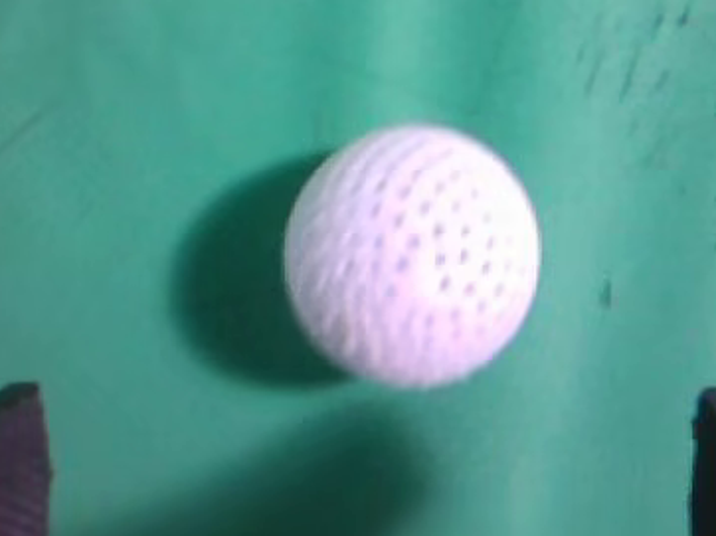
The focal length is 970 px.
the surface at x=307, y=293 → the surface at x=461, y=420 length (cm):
5.0
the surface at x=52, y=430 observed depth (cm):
18.4
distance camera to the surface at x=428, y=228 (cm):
13.9
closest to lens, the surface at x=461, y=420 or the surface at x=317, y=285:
surface at x=317, y=285
